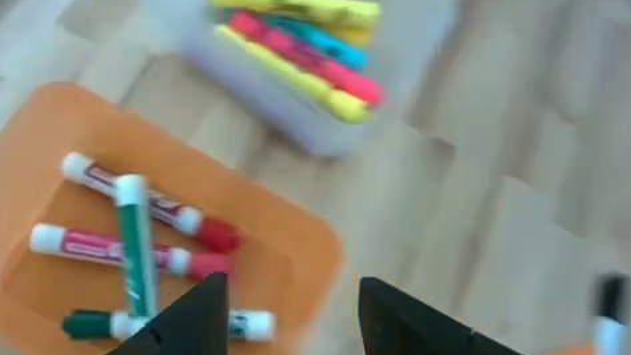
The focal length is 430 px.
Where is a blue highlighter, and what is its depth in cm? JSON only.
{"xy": [350, 55], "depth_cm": 31.5}
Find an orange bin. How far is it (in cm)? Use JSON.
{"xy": [11, 288], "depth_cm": 25.9}
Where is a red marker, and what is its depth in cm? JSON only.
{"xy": [216, 234], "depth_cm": 27.1}
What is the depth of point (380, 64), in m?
0.339
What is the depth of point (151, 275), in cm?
25.6
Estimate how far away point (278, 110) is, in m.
0.286
